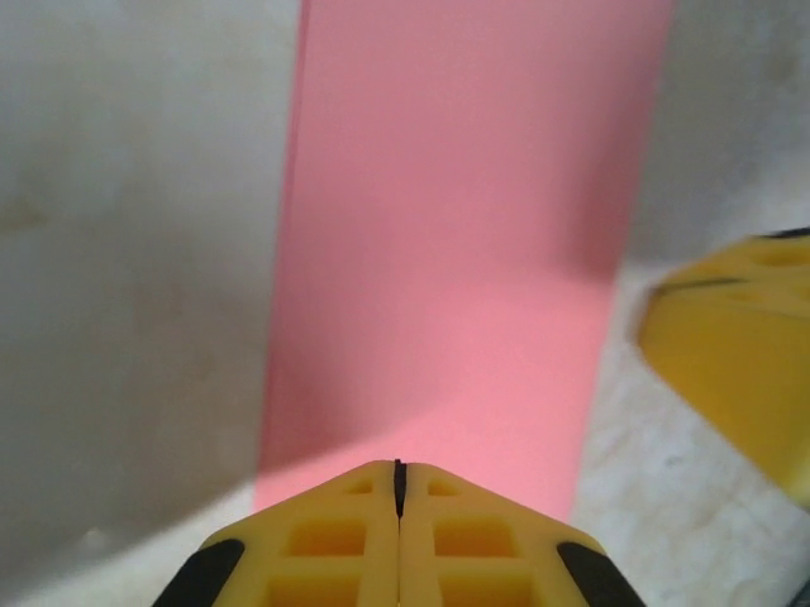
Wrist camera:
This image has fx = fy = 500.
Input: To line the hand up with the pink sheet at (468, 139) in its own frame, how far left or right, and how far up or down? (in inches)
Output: Right: 0.6 in and up: 2.3 in
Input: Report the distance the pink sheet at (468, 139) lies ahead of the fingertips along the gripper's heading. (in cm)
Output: 4.3 cm
